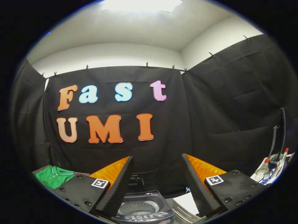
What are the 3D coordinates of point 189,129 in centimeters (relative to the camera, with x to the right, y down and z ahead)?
(49.6, 24.4, 115.5)

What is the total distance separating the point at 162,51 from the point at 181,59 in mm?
546

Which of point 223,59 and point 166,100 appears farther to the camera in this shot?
point 166,100

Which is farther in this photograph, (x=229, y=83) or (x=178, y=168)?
(x=178, y=168)

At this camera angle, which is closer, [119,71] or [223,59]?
[223,59]

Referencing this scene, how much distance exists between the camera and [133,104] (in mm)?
1109

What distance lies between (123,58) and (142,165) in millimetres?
2159

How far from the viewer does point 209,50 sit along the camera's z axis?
127.5 cm

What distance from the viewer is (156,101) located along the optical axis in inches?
46.50

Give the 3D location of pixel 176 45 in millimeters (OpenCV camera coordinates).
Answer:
(655, -1991, 2035)

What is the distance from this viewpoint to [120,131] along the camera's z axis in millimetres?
1002

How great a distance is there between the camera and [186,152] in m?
1.068

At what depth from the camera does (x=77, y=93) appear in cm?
102.4

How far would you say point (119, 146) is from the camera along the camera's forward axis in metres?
0.966

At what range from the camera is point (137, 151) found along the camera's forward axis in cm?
98.3

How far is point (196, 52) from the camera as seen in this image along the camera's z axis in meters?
1.660

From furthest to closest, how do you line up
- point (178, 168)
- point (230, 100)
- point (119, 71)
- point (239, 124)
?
point (119, 71), point (178, 168), point (230, 100), point (239, 124)

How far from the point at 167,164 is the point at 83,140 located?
3.273 ft

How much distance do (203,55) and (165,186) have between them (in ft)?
8.327

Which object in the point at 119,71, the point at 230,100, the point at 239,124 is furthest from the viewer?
the point at 119,71

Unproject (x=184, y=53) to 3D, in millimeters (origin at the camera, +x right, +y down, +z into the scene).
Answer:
(870, -1727, 2068)

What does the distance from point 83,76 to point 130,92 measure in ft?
2.529

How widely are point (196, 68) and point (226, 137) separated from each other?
108.2 centimetres
